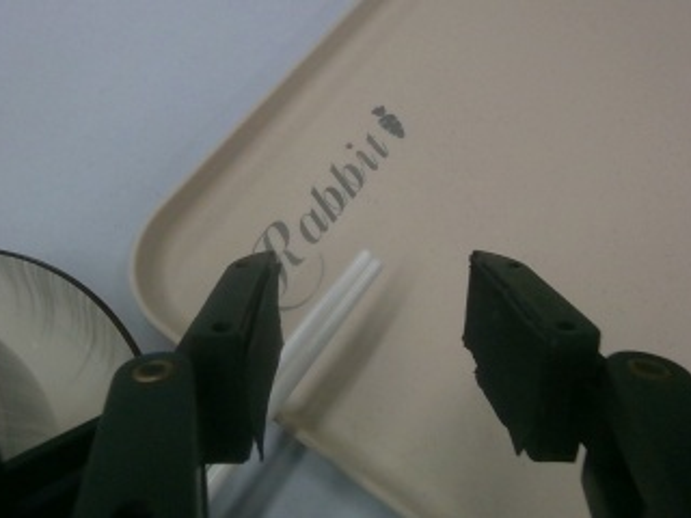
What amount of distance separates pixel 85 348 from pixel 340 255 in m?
0.095

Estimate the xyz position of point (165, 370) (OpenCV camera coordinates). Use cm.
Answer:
(-2.6, 1.6, 6.6)

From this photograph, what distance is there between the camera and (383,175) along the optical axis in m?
0.194

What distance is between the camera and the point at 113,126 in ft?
0.700

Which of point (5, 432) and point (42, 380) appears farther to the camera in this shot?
point (42, 380)

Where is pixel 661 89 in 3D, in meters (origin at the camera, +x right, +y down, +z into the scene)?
(0.140, -0.075, 0.211)

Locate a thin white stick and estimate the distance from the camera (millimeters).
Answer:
(331,309), 169 millimeters

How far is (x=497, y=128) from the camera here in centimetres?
20.4

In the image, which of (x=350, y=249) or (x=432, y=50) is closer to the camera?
(x=350, y=249)

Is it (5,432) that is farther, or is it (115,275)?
(115,275)

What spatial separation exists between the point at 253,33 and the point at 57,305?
163 mm

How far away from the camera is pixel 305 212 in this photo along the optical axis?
18.8 centimetres

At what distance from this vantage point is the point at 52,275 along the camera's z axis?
0.147 meters

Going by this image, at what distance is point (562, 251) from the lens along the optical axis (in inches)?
7.06

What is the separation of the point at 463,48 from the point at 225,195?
0.132m

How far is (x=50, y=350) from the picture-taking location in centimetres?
15.8

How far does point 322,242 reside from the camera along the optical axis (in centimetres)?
18.2

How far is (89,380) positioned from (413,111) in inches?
6.55
